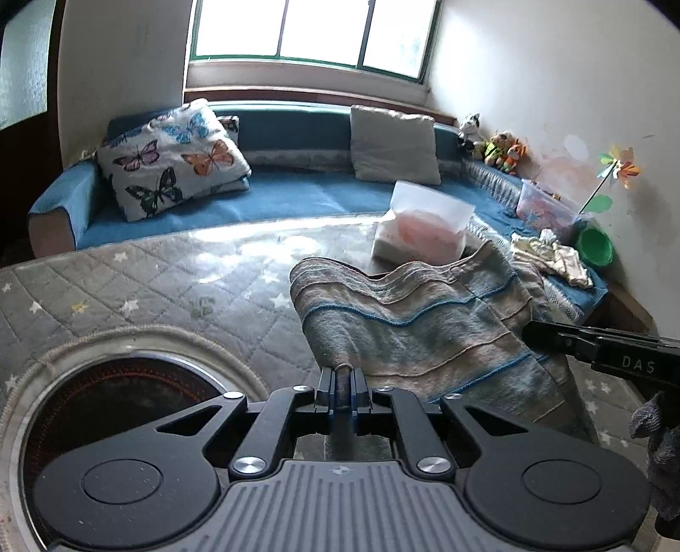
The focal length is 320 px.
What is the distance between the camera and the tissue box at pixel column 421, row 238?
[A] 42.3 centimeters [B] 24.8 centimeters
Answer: [A]
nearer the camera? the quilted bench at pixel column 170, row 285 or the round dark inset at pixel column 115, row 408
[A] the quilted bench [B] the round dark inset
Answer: [B]
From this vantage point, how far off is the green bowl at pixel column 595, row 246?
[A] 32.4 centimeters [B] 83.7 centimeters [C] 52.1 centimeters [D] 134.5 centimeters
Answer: [D]
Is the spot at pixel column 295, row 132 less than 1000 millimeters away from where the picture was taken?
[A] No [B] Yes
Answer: [A]
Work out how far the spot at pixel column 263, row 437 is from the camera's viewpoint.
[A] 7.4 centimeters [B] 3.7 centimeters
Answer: [A]
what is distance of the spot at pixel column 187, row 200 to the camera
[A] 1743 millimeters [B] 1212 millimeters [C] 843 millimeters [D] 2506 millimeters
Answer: [B]
